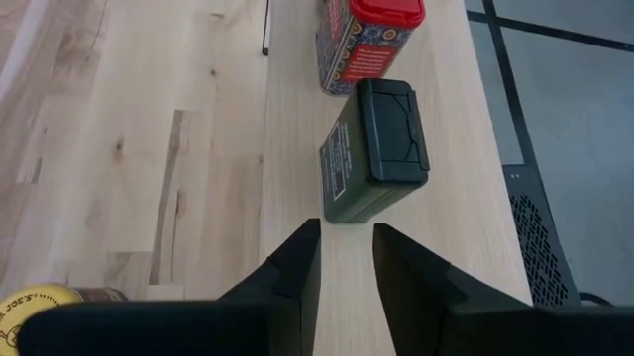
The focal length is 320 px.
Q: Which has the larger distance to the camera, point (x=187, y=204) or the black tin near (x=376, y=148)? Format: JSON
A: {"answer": "point (x=187, y=204)"}
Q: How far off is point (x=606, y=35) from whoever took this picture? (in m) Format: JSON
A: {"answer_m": 1.898}
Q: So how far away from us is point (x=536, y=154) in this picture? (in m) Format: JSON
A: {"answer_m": 1.440}
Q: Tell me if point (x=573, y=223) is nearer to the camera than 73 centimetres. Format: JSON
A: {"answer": false}
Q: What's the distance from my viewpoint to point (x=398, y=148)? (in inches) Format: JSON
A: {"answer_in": 6.0}
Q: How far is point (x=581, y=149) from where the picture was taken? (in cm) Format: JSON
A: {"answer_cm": 151.6}
